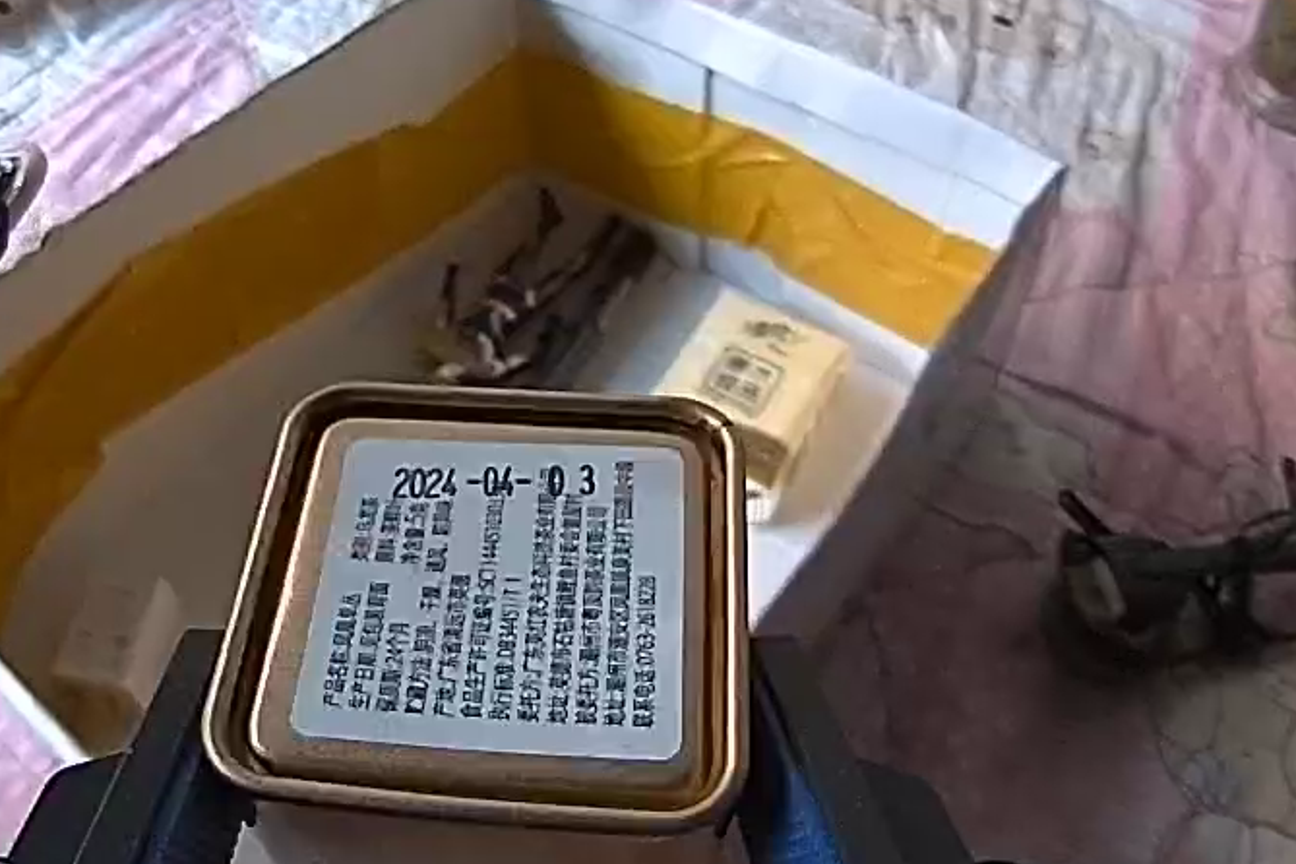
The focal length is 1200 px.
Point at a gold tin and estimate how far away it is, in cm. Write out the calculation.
Pixel: (477, 715)
Endpoints: (220, 663), (744, 690)
Apparent size = √((744 - 220)² + (690 - 663)²) = 525 px
True size ≈ 4.3 cm
Distance = focal length · true size / apparent size = 1200 · 4.3 / 525 = 9.8 cm
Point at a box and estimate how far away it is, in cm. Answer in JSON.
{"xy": [90, 419], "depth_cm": 36.3}
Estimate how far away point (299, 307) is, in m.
0.409
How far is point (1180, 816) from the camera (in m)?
0.284
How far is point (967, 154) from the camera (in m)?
0.336
